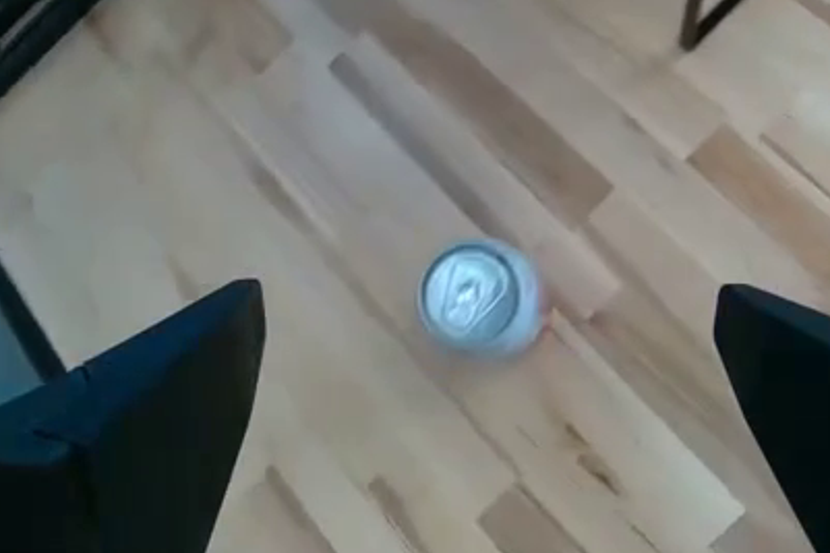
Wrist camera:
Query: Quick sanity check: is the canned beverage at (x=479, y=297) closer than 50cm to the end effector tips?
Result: Yes
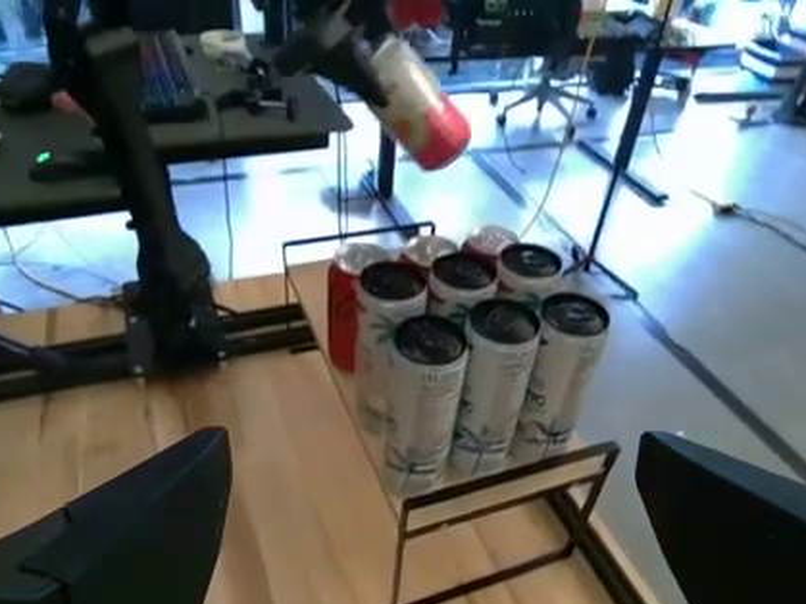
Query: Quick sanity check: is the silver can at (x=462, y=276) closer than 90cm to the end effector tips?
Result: Yes
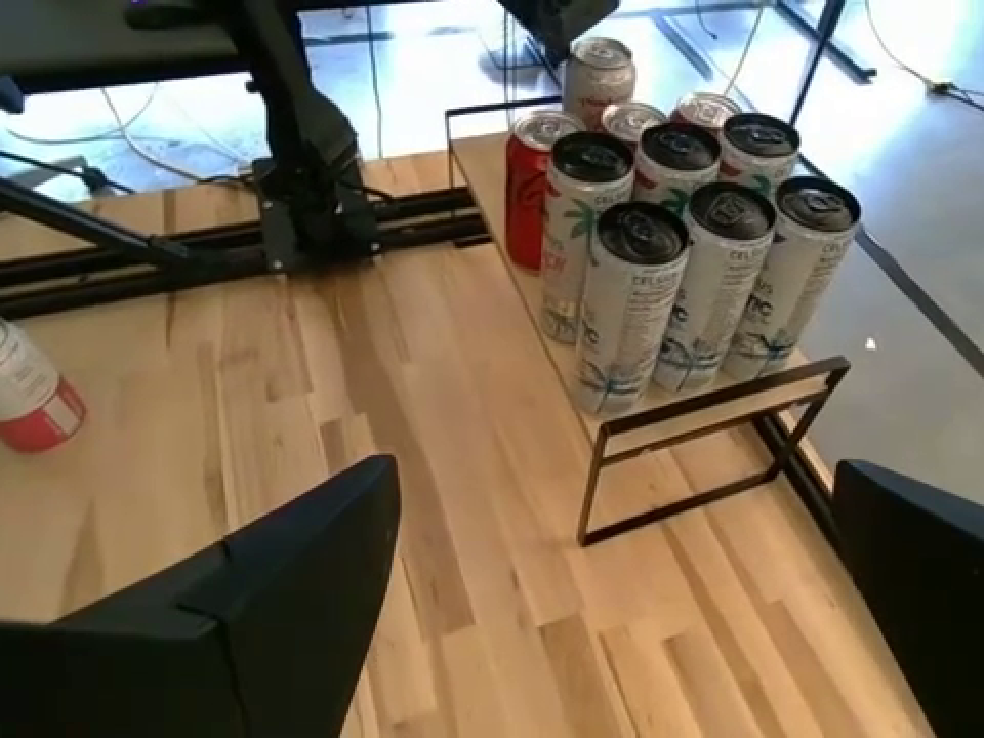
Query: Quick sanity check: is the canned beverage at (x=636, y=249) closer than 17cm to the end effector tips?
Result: No
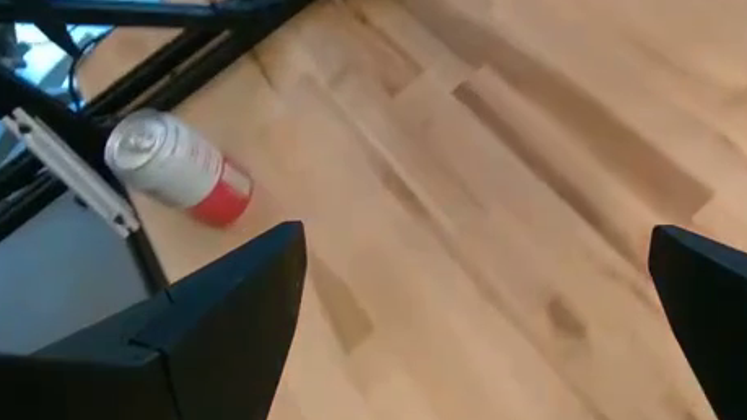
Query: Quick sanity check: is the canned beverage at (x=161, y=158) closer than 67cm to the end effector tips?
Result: Yes
